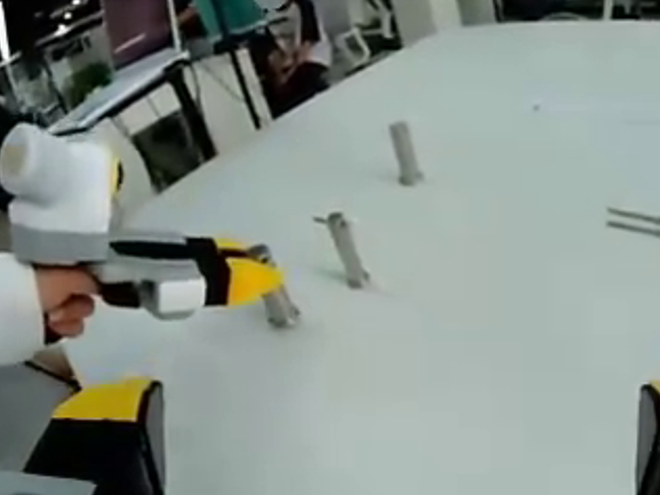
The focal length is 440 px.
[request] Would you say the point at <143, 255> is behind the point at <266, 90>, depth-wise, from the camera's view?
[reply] No
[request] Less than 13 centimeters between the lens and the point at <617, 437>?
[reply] No
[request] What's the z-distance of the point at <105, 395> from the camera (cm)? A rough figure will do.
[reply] Roughly 10 centimeters
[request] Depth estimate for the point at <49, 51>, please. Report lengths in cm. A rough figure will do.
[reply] Roughly 424 centimeters
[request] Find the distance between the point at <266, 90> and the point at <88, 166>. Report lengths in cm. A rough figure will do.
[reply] Roughly 245 centimeters
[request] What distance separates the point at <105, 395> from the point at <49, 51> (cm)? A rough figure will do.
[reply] Roughly 586 centimeters
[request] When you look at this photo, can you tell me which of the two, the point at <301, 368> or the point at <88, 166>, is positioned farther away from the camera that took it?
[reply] The point at <301, 368>
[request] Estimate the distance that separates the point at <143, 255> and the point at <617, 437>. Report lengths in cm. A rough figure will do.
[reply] Roughly 30 centimeters
